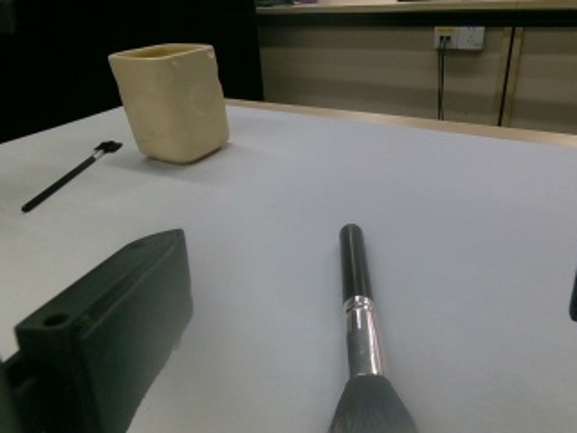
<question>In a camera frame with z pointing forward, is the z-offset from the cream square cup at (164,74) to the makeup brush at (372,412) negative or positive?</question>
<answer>negative</answer>
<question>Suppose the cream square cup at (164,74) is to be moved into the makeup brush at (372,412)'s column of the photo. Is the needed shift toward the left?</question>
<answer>no</answer>
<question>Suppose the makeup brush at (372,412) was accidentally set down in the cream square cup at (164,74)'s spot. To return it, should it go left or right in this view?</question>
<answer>right</answer>
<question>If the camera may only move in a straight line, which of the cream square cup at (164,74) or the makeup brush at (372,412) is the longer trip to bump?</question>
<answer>the cream square cup</answer>
